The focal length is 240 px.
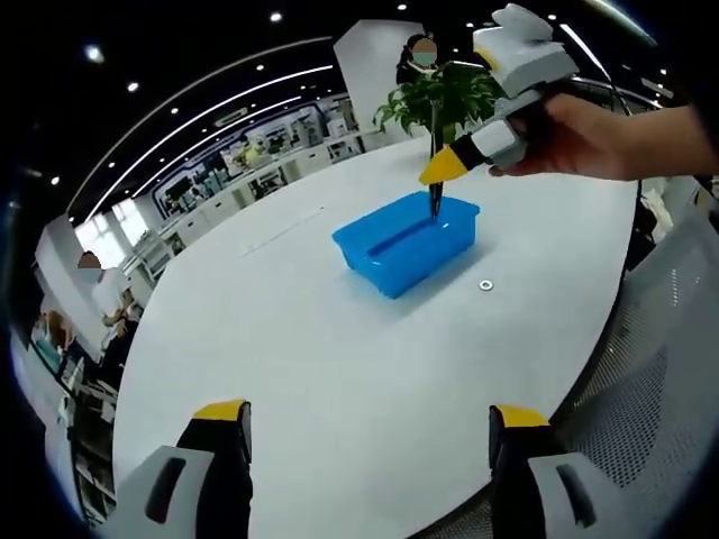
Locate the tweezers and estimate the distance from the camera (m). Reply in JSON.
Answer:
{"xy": [436, 188], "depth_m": 0.202}

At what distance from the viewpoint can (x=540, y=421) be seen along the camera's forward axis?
7.0 cm

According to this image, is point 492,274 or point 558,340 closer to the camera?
point 558,340

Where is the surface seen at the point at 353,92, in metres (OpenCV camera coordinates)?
(-0.247, -2.660, 2.421)

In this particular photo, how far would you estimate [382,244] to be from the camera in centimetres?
35.4

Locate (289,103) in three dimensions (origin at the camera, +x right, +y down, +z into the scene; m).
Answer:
(-1.697, -3.792, 3.586)

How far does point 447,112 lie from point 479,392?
69.0cm

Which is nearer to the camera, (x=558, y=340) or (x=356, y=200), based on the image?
(x=558, y=340)

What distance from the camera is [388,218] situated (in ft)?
1.15

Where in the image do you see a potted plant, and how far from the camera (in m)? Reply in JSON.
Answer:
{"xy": [451, 101], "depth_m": 0.488}

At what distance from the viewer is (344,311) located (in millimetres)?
282

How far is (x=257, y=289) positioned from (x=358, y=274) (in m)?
0.19

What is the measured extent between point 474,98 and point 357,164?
1.760 feet

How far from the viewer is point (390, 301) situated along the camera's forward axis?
27.4 centimetres

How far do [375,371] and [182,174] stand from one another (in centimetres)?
571.5

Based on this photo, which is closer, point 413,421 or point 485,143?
point 485,143

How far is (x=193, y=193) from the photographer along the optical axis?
3628mm

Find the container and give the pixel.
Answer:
(392, 248)

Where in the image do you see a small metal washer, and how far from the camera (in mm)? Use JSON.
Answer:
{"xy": [485, 285], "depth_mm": 251}

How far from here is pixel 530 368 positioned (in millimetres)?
165

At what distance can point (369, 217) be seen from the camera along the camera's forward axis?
1.091 ft
